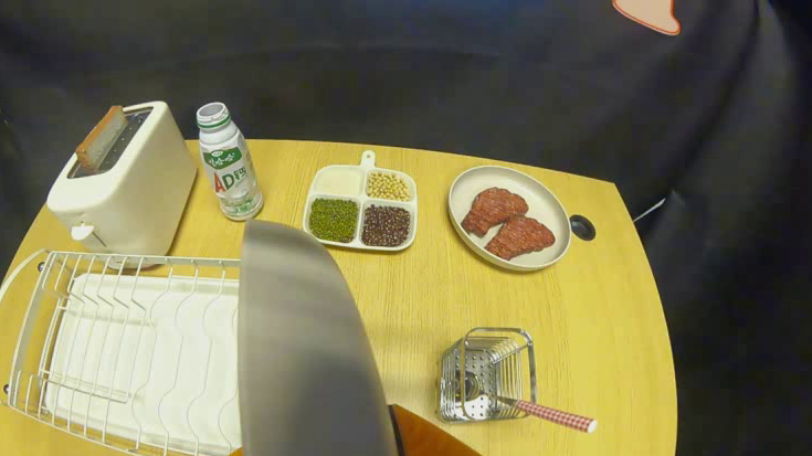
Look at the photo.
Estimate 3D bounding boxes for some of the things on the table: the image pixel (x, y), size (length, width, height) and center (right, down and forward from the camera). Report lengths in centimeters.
1. metal wire basket: [487, 364]; [14.2, 11.6, 8.1]; [10.8, 17.1, 36.1] cm
2. white round plate: [544, 204]; [20.8, 19.0, 2.5]; [16.5, -3.2, 55.1] cm

